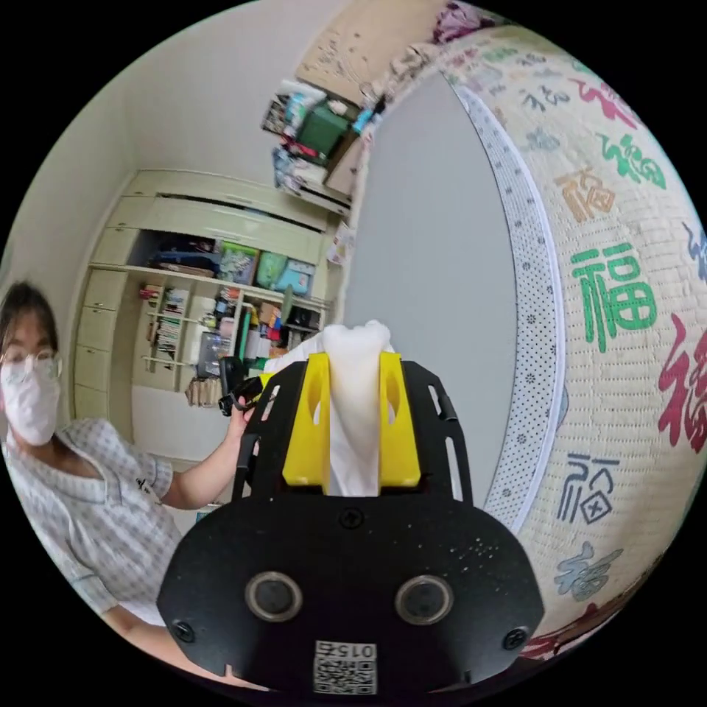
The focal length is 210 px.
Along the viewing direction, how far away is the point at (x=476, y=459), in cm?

About 22.0 centimetres

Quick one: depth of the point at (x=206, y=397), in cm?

About 198.6 centimetres

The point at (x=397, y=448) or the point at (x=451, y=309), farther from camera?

The point at (x=451, y=309)

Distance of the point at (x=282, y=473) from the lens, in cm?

About 6.1 centimetres

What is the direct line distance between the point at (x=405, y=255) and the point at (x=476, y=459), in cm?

About 39.0 centimetres

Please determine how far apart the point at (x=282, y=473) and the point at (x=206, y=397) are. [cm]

About 257.7 centimetres

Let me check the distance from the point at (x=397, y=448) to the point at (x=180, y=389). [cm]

About 328.3 centimetres

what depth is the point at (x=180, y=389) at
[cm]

About 224.2 centimetres

